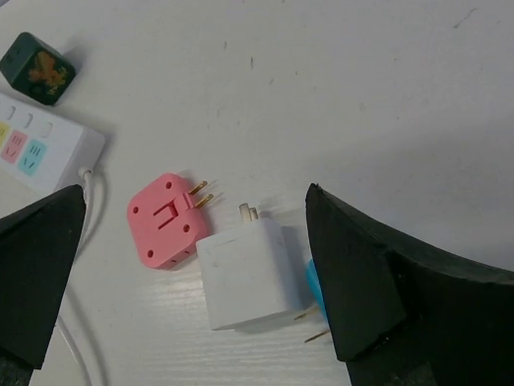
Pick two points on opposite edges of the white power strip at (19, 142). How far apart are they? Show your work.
Real span ≈ 7.4 cm
Endpoints: (6, 169), (37, 107)
Span in pixels = √((37 - 6)² + (169 - 107)²) = 69 px
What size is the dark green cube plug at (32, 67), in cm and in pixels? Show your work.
Real span ≈ 7.5 cm
Endpoints: (8, 50), (64, 91)
Span in pixels = √((64 - 8)² + (91 - 50)²) = 69 px
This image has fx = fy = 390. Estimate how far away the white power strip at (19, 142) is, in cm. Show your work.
Depth = focal length · real span / span in pixels = 390 · 7.4 / 69 = 41.8 cm
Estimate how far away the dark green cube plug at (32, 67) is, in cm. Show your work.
Depth = focal length · real span / span in pixels = 390 · 7.5 / 69 = 42.4 cm
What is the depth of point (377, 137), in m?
0.248
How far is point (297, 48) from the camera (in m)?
0.304
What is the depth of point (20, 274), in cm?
10.0
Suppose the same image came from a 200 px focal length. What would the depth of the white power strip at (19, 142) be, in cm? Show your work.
Depth = focal length · real span / span in pixels = 200 · 7.4 / 69 = 21.4 cm
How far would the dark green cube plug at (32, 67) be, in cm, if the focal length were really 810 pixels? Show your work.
Depth = focal length · real span / span in pixels = 810 · 7.5 / 69 = 88.0 cm
